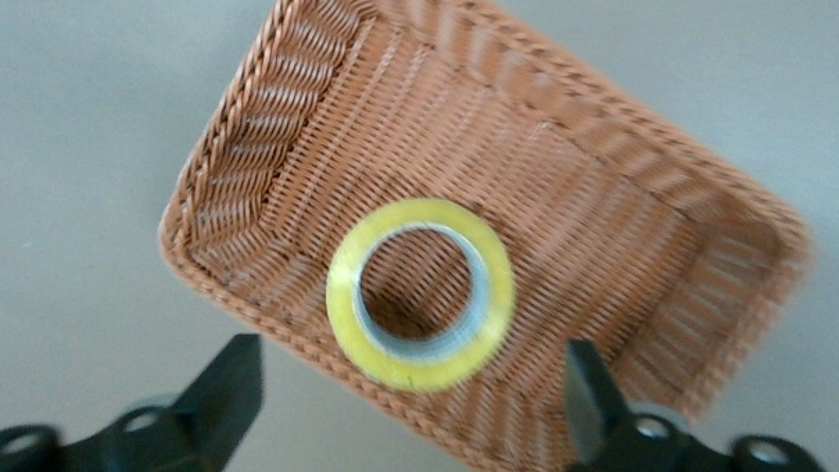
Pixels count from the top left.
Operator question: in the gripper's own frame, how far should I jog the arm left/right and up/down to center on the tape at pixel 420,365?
0.5 centimetres to the left and 5.7 centimetres down
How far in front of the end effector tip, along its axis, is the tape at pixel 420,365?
roughly 12.3 centimetres
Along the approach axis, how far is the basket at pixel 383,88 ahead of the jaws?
roughly 16.5 centimetres
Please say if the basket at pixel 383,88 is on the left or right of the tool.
left
